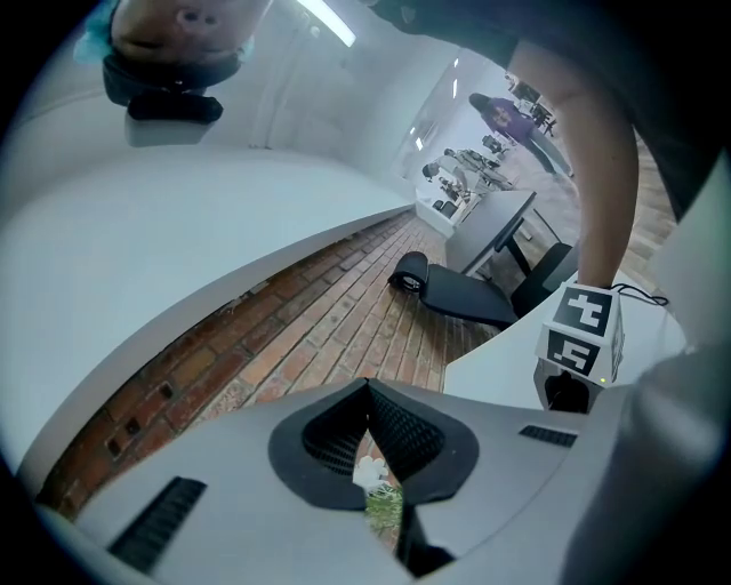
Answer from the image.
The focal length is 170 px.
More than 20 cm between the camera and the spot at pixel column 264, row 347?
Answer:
yep
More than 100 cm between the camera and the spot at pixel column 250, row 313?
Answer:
nope
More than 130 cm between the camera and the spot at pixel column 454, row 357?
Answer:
nope
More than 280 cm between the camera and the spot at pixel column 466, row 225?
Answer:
nope
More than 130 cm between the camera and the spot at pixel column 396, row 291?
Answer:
nope
